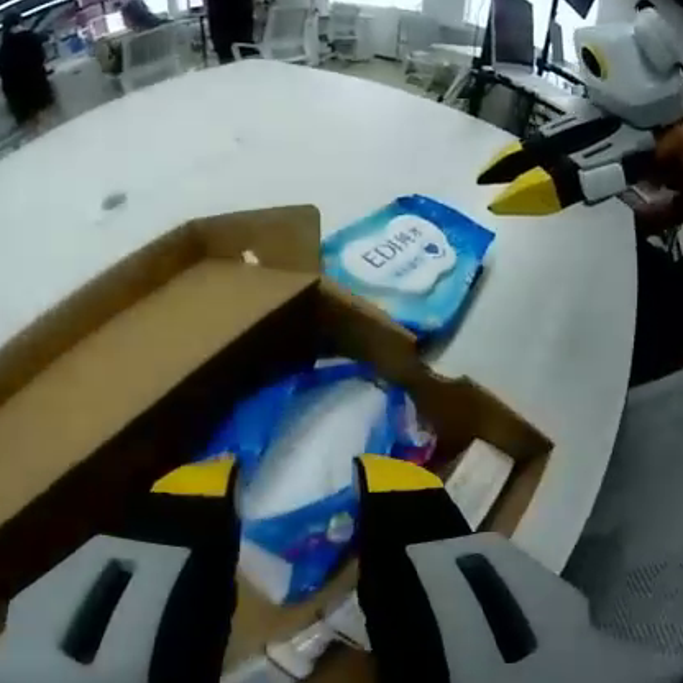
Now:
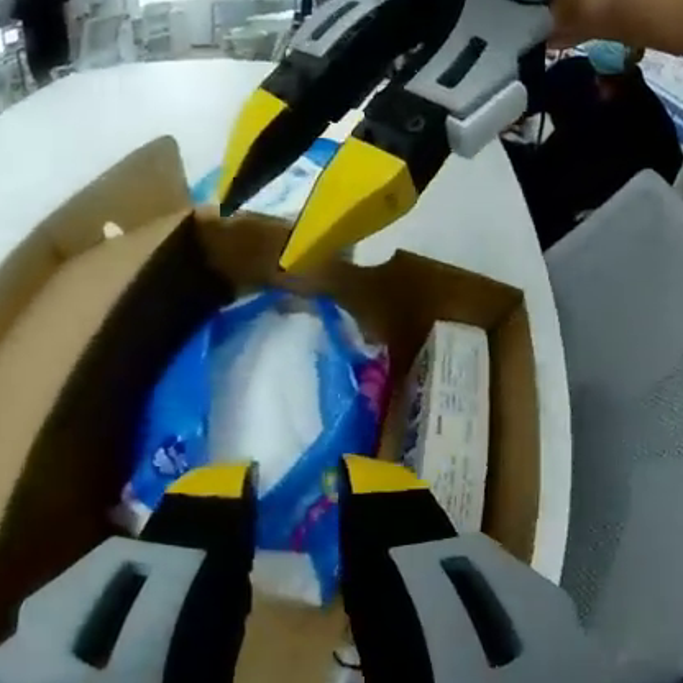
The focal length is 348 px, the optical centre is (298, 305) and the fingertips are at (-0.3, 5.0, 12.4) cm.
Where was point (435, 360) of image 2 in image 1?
[460, 467]
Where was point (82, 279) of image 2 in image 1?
[214, 294]
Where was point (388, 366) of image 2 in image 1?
[429, 455]
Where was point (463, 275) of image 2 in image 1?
[511, 413]
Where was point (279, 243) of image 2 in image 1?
[380, 334]
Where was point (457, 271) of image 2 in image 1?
[507, 409]
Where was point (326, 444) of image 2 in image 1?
[345, 497]
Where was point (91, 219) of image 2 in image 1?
[235, 241]
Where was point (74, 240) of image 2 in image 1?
[217, 247]
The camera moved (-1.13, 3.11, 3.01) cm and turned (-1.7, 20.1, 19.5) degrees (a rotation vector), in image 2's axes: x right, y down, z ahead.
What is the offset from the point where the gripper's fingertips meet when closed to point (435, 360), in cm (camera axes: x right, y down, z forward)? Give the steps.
Match in image 1: (460, 467)
Lens distortion: too large to triangulate
Estimated depth: about 13.4 cm
Right of the camera: about 5.7 cm
Down from the camera: about 2.2 cm
From the fingertips = (right, down, depth) - fingertips = (5.7, 2.2, 13.4) - (-0.3, 5.0, 12.4) = (6.0, -2.8, 1.0) cm
Is that point where the fingertips would close? no
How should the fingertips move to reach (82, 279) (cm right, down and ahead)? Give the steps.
Match in image 1: (214, 294)
Lens distortion: large, but it has little effect on this depth
With the camera's turn undone = (214, 294) rotated by (1.7, -20.1, -19.5) degrees = (68, 338)
Parallax in y = 338 - 279 = 59 px
Pixels from centre = 338 - 305 = 33 px
Depth = (focal length * move down - pixels from centre * move ahead) / parallax = (348 * 3.11 - 33 * 3.01) / 59 = (1082.28 - 99.33) / 59 = 982.95 / 59 = 16.7 cm
Right of the camera: about -12.1 cm
Down from the camera: about -1.4 cm
From the fingertips = (right, down, depth) - fingertips = (-12.1, -1.4, 16.7) - (-0.3, 5.0, 12.4) = (-11.8, -6.4, 4.3) cm
Is that point where the fingertips would close? no
